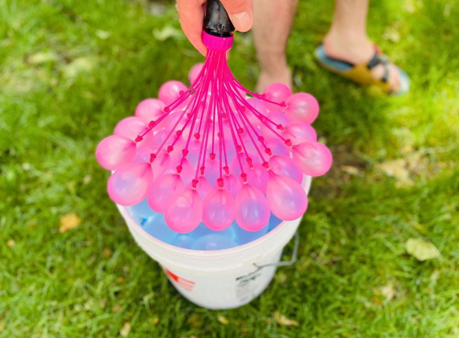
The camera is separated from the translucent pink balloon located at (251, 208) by 105 centimetres.
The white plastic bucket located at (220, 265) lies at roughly 110 centimetres from the camera.
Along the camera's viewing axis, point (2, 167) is 158 centimetres out.
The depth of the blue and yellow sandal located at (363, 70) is 168 centimetres.
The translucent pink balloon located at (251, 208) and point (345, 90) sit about 76 centimetres from each other.
